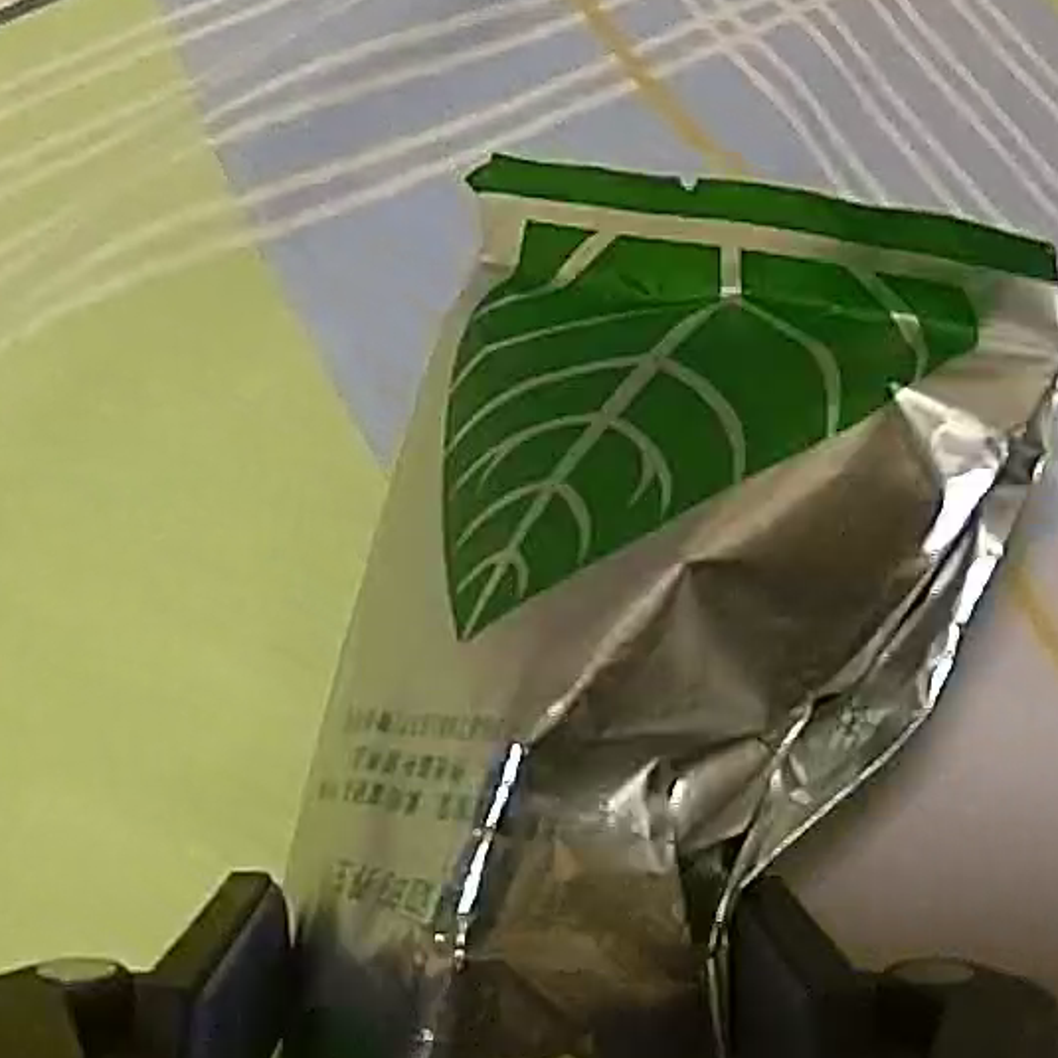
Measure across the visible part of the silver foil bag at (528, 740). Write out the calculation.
Physical size ≈ 5.1 cm
Edge pixels: (337, 688), (818, 820)
Size in pixels = √((818 - 337)² + (820 - 688)²) = 499 px
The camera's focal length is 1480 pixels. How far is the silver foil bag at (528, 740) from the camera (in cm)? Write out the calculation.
Distance = focal length × physical size / size in pixels = 1480 × 5.1 / 499 = 15.1 cm
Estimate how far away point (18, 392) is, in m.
0.222
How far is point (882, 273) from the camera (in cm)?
15.4
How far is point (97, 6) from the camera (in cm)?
24.8
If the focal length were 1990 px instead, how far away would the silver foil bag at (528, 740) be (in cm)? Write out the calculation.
Distance = focal length × physical size / size in pixels = 1990 × 5.1 / 499 = 20.3 cm
